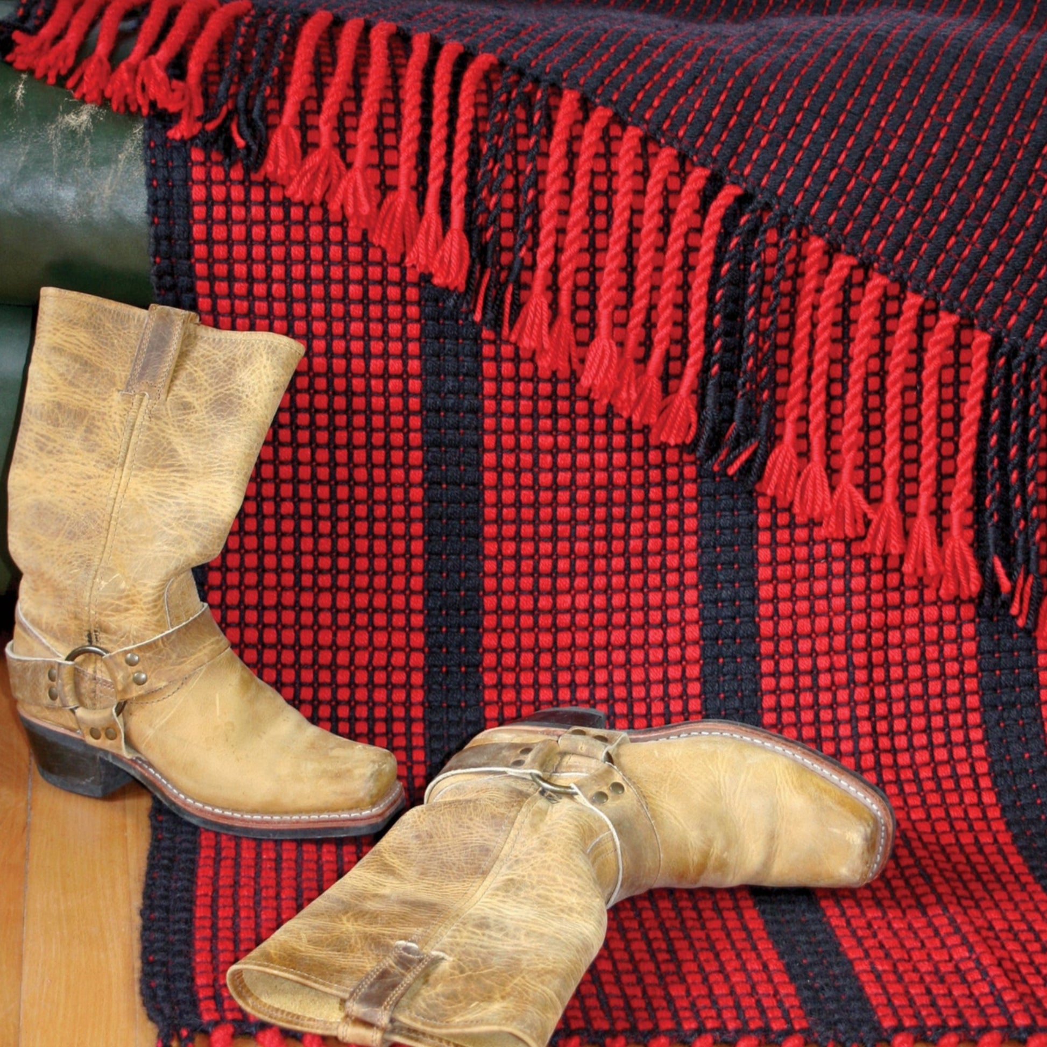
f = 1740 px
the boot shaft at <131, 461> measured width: 16 centimetres
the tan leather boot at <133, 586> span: 38 centimetres
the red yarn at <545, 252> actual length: 21 centimetres
